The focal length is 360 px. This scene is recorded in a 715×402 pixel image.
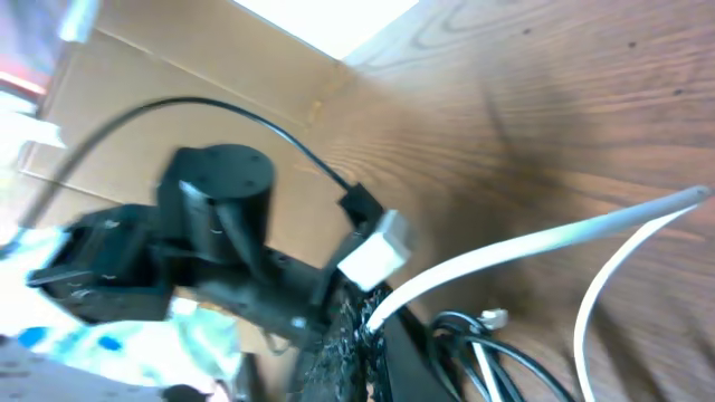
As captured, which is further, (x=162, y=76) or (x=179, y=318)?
(x=179, y=318)

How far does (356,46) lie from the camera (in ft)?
2.991

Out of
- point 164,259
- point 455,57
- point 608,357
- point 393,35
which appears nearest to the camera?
point 608,357

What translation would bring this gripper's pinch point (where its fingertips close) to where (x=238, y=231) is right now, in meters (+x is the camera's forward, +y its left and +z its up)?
(0.124, 0.070, 0.015)

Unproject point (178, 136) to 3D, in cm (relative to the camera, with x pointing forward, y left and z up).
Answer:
(93.9, 45.8, 16.3)

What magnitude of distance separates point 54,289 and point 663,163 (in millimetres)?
375

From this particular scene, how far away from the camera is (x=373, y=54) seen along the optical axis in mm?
761

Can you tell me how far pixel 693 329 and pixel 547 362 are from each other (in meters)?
0.074

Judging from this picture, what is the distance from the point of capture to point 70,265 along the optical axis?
0.236 m

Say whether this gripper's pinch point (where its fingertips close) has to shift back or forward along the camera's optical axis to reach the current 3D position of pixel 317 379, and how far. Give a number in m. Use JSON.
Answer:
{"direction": "back", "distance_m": 0.030}

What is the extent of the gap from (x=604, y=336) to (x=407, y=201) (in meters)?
0.253

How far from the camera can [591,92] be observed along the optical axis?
258 millimetres

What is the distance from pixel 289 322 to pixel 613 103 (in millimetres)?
262

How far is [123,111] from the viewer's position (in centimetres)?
89.0

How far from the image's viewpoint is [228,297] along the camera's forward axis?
253mm

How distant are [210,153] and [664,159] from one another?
0.268 meters

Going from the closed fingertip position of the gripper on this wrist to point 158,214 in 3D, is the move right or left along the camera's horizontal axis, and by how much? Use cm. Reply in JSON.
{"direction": "left", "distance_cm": 12.0}

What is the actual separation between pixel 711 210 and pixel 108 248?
0.349 meters

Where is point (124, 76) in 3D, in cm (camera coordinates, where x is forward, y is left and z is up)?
(88.1, 56.4, 30.2)

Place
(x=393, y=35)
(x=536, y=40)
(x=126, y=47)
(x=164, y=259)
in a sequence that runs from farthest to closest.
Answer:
(x=126, y=47), (x=393, y=35), (x=536, y=40), (x=164, y=259)

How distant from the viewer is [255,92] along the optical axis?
994mm

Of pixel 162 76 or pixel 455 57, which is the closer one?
pixel 455 57

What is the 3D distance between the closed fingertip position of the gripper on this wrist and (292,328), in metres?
0.166

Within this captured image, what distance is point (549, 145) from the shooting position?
273 mm

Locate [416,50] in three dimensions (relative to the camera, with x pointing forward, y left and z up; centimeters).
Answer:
(57.2, -9.8, 23.5)

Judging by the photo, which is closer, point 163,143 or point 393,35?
point 393,35

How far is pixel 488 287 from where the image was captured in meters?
0.274
